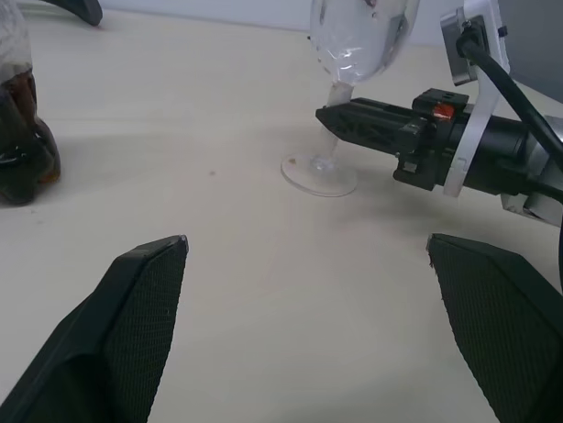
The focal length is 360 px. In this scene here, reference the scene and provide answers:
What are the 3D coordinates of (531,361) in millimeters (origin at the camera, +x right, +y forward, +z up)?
(45, 64, -27)

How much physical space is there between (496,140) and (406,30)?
3.37 inches

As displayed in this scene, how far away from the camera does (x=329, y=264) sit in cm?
23.3

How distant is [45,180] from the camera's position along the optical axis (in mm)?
236

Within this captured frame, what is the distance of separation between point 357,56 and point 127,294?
0.211m

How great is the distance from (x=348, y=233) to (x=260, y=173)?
87 mm

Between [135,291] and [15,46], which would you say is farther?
[15,46]

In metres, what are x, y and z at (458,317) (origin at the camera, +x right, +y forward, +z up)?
(0.043, 0.088, -0.026)

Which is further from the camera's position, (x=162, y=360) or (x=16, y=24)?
(x=16, y=24)

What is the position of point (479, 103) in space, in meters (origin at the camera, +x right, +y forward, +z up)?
(0.114, 0.208, 0.063)

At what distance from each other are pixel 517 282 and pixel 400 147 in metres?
0.177

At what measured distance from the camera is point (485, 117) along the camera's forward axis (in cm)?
20.9

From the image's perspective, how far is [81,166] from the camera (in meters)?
0.259

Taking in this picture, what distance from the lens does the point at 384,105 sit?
25.2 centimetres

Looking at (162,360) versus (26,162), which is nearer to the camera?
(162,360)

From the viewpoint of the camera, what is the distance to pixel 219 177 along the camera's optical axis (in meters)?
0.280

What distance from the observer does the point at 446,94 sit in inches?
9.48

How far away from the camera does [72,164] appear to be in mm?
258

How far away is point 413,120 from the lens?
0.763 ft

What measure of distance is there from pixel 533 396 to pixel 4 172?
0.256 m

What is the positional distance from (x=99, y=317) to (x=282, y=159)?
266 millimetres
